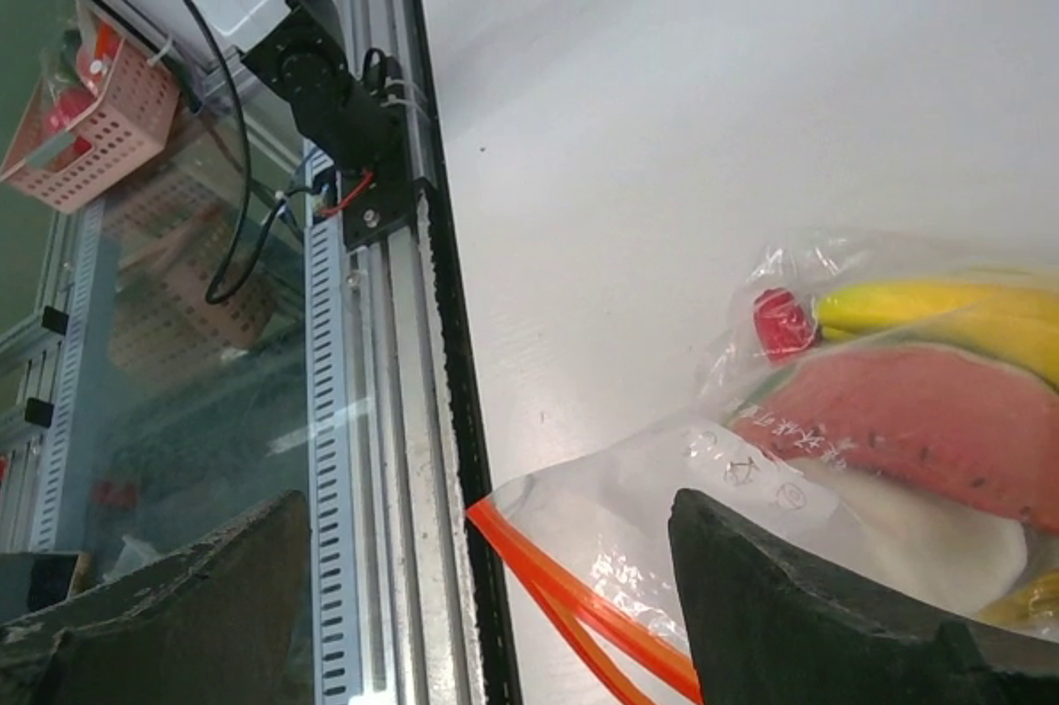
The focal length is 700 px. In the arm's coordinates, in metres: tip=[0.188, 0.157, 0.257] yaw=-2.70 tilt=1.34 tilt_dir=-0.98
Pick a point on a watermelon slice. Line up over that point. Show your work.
Watermelon slice: at (958, 425)
Going straight down, the gripper lands at: (744, 625)
Error right in the picture ~ 0.105 m
Error up in the picture ~ 0.065 m
Picture right, in the arm's axes = (cos(yaw), sin(yaw)) = (cos(-2.70), sin(-2.70)) = (-0.904, -0.427)
Picture up, in the arm's axes = (-sin(yaw), cos(yaw)) = (0.427, -0.904)
Move = error right * picture right + error up * picture up = 0.105 * (-0.904, -0.427) + 0.065 * (0.427, -0.904) = (-0.067, -0.104) m
Target = tip + move = (0.188, 0.157) + (-0.067, -0.104) = (0.121, 0.053) m
Length of the move = sqrt((-0.067)**2 + (-0.104)**2) = 0.124 m
Already lined up (within 0.02 m)? 0.124 >= 0.02, so no
